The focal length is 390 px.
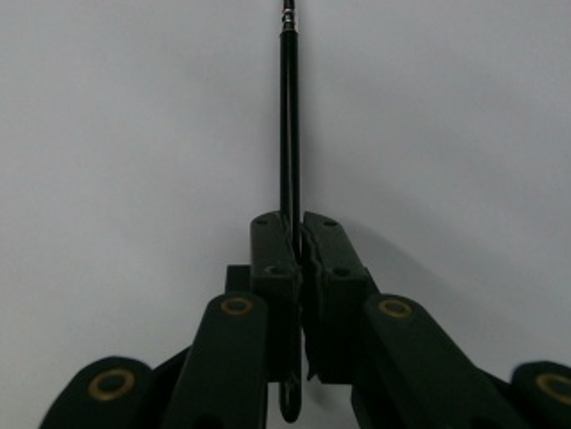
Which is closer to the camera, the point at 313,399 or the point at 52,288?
the point at 313,399

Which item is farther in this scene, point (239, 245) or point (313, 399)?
point (239, 245)

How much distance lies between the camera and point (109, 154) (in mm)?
123

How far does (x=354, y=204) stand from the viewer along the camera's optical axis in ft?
0.40

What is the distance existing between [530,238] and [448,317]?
0.04 metres

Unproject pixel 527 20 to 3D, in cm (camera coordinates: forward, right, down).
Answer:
(13.6, 8.0, -6.5)

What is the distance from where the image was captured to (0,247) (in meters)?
0.12

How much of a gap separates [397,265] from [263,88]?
0.231ft

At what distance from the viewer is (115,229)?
0.388 ft

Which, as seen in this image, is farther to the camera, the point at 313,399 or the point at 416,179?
the point at 416,179

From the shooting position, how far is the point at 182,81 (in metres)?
0.13

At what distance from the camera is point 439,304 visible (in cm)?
11.8

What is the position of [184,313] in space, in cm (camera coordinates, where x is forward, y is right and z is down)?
(11.5, -3.0, 3.0)

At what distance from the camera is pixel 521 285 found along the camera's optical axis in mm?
119

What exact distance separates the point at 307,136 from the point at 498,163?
0.196 ft

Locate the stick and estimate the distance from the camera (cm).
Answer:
(288,115), 12.5 cm

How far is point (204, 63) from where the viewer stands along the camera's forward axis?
5.09 inches

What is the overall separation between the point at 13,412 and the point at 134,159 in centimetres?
8.4
